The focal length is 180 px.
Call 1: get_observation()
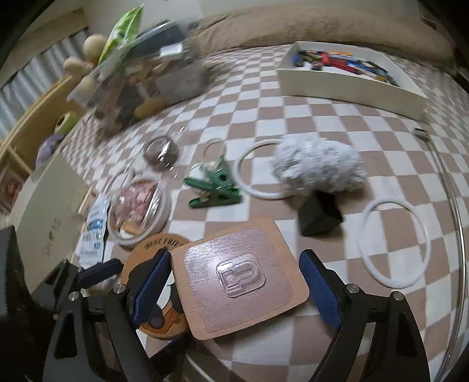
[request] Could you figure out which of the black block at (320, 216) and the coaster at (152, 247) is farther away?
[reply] coaster
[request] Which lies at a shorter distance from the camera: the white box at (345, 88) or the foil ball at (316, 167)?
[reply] foil ball
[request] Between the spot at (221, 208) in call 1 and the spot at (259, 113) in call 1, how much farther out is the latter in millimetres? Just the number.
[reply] 76
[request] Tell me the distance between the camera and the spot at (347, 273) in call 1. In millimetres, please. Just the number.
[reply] 106
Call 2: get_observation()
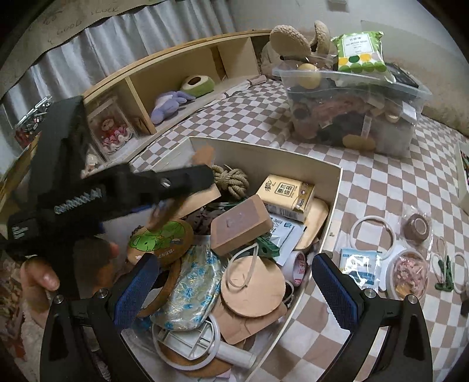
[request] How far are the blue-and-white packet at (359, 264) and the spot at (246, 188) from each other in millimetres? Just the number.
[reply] 208
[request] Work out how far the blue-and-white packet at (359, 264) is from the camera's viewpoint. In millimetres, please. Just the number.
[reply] 194
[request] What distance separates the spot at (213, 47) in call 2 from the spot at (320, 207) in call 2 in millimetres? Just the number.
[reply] 1128
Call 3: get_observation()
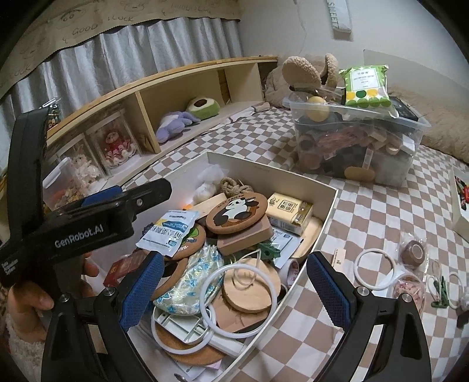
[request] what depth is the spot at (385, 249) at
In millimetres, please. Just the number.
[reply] 234
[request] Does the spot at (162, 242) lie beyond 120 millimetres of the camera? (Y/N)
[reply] Y
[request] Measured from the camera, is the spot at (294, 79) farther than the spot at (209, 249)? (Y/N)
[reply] Y
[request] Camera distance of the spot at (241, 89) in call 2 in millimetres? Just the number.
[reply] 729
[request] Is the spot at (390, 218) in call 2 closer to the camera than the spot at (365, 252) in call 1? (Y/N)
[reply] N
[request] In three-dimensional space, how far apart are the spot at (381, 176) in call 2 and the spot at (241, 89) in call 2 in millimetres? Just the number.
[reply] 702
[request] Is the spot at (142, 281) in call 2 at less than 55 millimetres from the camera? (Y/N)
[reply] N
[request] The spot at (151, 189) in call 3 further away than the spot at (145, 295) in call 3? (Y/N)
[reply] Y
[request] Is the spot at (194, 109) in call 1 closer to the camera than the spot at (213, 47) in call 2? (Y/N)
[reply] Y
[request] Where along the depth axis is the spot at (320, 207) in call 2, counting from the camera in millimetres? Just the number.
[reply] 233
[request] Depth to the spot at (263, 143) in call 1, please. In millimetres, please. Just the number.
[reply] 200
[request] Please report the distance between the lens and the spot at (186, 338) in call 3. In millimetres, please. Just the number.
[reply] 145
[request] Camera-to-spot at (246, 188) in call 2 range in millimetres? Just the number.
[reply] 289
